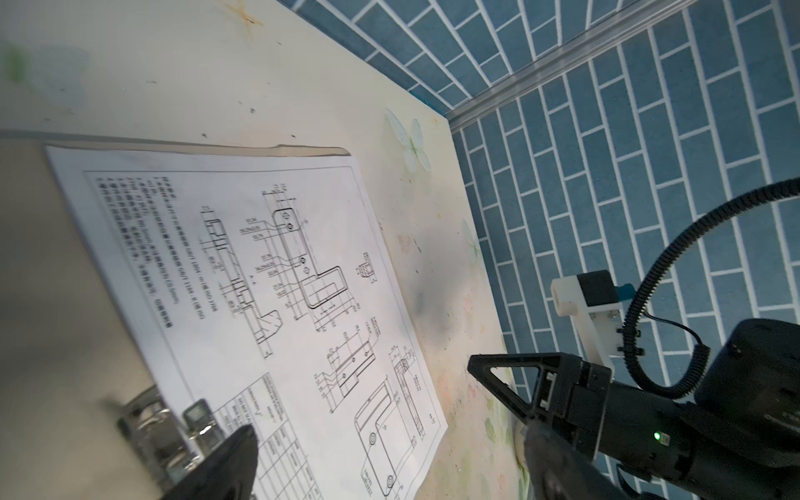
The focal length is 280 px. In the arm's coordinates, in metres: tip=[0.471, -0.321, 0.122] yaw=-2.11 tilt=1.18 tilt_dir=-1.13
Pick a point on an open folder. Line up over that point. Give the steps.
Open folder: pixel (65, 303)
Going straight down, the gripper lands at: (233, 422)
Offset right in the image ≈ -0.075 m
Offset up in the image ≈ 0.044 m
Image right, in the arm's axes = (cos(yaw), sin(yaw)) = (cos(-2.11), sin(-2.11)) = (-0.513, -0.858)
Image up, in the arm's axes = (-sin(yaw), cos(yaw)) = (0.858, -0.513)
Move = offset right × image right + offset up × image up = -0.075 × (-0.513, -0.858) + 0.044 × (0.858, -0.513) = (0.076, 0.042) m
New position = tip + move = (0.471, -0.321) + (0.076, 0.042) = (0.547, -0.279) m
Distance to move = √(0.076² + 0.042²) = 0.087 m
Lined up before moving (within 0.02 m)? 0.087 ≥ 0.02, so no
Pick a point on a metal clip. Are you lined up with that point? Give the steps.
Metal clip: pixel (173, 432)
Going straight down, the gripper lands at: (233, 422)
Offset right in the image ≈ -0.027 m
Offset up in the image ≈ -0.002 m
Image right, in the arm's axes = (cos(yaw), sin(yaw)) = (cos(-2.11), sin(-2.11)) = (-0.513, -0.858)
Image up, in the arm's axes = (-sin(yaw), cos(yaw)) = (0.858, -0.513)
Move = offset right × image right + offset up × image up = -0.027 × (-0.513, -0.858) + (-0.002) × (0.858, -0.513) = (0.012, 0.024) m
New position = tip + move = (0.471, -0.321) + (0.012, 0.024) = (0.483, -0.297) m
Distance to move = √(0.012² + 0.024²) = 0.027 m
Lined up (within 0.02 m)? 0.027 ≥ 0.02, so no
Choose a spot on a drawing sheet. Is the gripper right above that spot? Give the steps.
Drawing sheet: pixel (281, 281)
Going straight down, the gripper lands at: (233, 422)
Offset right in the image ≈ 0.015 m
Offset up in the image ≈ 0.080 m
Image right, in the arm's axes = (cos(yaw), sin(yaw)) = (cos(-2.11), sin(-2.11)) = (-0.513, -0.858)
Image up, in the arm's axes = (-sin(yaw), cos(yaw)) = (0.858, -0.513)
Move = offset right × image right + offset up × image up = 0.015 × (-0.513, -0.858) + 0.080 × (0.858, -0.513) = (0.061, -0.054) m
New position = tip + move = (0.471, -0.321) + (0.061, -0.054) = (0.532, -0.375) m
Distance to move = √(0.061² + (-0.054)²) = 0.081 m
Lined up (within 0.02 m)? 0.081 ≥ 0.02, so no
